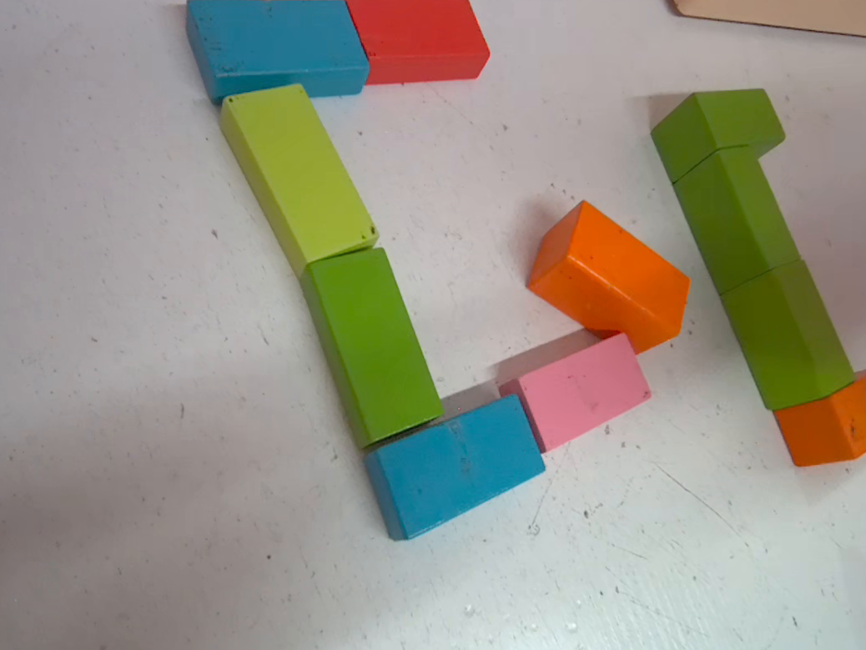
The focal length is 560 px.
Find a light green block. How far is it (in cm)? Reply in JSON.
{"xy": [309, 198], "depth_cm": 19.3}
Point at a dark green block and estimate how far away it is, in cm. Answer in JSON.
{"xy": [353, 295], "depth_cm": 19.0}
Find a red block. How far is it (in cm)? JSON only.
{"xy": [420, 34], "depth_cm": 23.1}
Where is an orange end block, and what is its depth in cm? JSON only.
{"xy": [603, 278], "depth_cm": 22.1}
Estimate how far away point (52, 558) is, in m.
0.151
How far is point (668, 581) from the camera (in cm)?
23.3
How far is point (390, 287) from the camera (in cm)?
19.5
